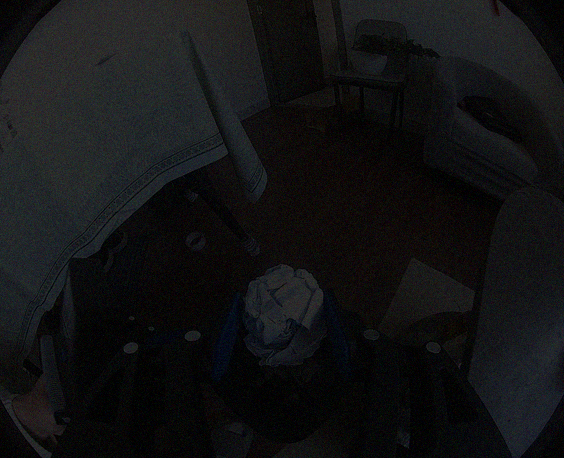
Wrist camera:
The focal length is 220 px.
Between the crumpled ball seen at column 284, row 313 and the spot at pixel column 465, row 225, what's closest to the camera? the crumpled ball seen at column 284, row 313
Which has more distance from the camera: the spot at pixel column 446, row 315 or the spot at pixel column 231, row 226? the spot at pixel column 231, row 226
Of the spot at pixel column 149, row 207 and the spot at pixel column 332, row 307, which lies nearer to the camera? the spot at pixel column 332, row 307
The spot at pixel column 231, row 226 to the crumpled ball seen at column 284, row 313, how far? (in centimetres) 58.9 centimetres
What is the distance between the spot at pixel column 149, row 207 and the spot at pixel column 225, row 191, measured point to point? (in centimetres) 43.2 centimetres
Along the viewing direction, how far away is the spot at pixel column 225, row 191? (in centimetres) 106.6 centimetres
